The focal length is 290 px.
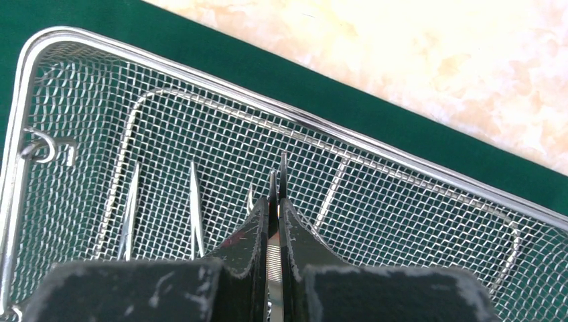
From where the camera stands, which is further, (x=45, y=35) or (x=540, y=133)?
(x=540, y=133)

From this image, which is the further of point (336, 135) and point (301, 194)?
point (301, 194)

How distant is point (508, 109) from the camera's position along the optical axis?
0.659 feet

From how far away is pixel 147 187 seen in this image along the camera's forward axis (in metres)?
0.220

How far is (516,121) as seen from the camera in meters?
0.202

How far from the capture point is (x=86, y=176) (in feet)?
0.692

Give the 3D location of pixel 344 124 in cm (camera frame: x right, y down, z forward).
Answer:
(4.3, -2.7, 20.6)

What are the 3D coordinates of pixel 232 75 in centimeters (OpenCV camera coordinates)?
(-3.6, -6.1, 20.2)

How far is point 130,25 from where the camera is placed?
0.645ft

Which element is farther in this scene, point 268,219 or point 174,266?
point 268,219

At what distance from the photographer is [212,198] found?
0.721ft

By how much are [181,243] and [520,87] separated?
27.1cm

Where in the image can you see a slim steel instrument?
(282, 171)

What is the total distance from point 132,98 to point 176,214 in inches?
3.56

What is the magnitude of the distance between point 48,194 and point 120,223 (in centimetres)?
5.6

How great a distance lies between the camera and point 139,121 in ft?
0.681

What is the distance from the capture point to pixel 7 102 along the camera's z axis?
0.691 ft

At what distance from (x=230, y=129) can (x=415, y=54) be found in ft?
0.452
